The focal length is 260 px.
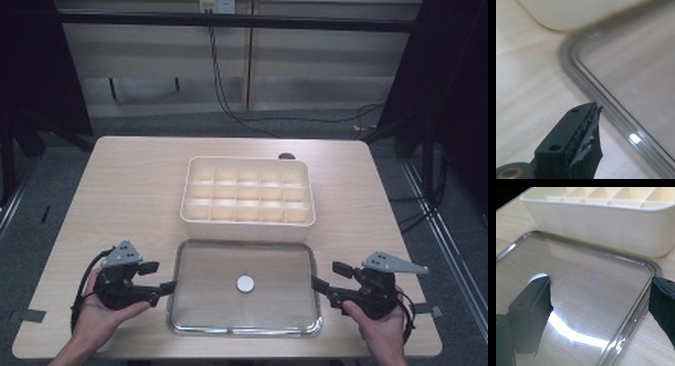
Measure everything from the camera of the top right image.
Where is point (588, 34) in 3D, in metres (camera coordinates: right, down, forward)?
(0.004, -0.044, 0.219)

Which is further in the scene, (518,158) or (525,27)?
(525,27)

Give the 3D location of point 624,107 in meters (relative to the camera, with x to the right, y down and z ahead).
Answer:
(0.027, 0.012, 0.179)

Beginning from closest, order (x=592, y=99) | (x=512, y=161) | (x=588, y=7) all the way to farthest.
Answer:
(x=512, y=161)
(x=592, y=99)
(x=588, y=7)

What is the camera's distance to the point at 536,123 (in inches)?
6.90

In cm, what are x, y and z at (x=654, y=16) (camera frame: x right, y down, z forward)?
(6.2, -6.6, 23.2)

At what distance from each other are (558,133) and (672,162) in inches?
4.01

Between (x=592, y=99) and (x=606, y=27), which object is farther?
(x=606, y=27)

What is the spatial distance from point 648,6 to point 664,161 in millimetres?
148

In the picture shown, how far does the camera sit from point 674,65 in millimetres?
199

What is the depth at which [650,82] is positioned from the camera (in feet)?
0.624

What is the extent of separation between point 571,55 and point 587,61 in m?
0.013

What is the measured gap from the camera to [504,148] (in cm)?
16.7

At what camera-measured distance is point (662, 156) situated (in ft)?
0.517

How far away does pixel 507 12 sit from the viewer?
0.234m

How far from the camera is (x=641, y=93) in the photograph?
18.5cm

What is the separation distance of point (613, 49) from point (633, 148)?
0.084m

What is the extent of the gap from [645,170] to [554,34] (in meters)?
0.127

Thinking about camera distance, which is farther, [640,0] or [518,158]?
[640,0]

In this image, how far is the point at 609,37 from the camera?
0.711 ft

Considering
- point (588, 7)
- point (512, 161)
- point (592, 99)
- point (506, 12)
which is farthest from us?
point (506, 12)

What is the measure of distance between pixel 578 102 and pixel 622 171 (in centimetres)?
5.6

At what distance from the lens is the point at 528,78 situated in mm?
196
